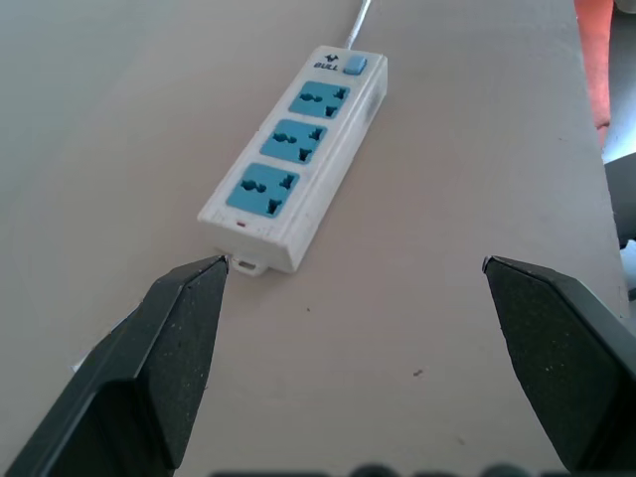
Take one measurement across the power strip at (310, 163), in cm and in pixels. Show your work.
Real span ~ 6.1 cm
Opposite edges: (256, 135), (341, 179)
Apparent span = sqrt((341 - 256)**2 + (179 - 135)**2) = 96 px
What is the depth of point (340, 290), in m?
0.221
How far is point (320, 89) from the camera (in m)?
0.265
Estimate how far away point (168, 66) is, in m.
0.356
